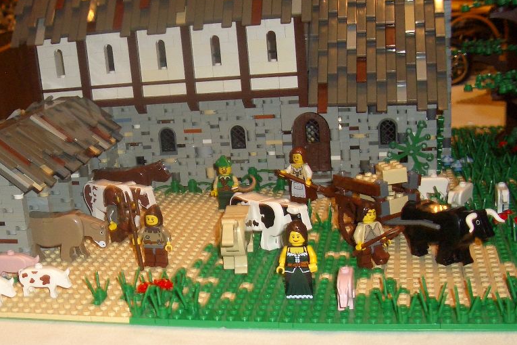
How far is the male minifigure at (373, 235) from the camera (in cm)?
49.0
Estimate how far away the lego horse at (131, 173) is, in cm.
67.7
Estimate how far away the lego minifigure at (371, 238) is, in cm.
49.0
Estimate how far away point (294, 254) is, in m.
0.453
